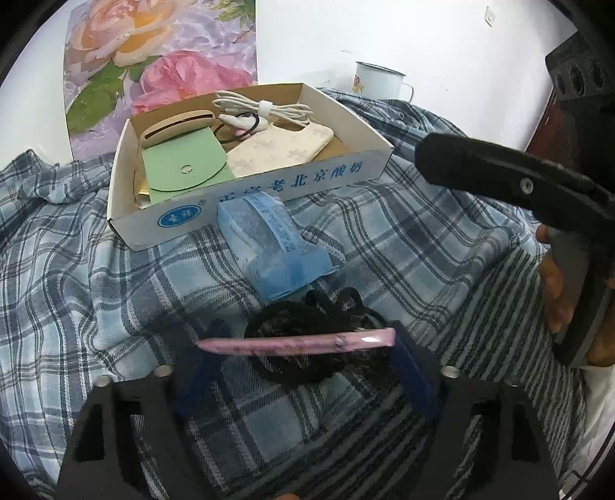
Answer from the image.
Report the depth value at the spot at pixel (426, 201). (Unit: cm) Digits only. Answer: 20.8
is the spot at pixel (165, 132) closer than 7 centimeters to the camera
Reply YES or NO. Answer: NO
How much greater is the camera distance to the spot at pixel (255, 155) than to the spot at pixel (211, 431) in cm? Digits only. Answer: 11.3
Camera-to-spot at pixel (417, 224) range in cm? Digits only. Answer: 18.7
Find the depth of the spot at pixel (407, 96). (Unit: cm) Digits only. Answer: 55.9
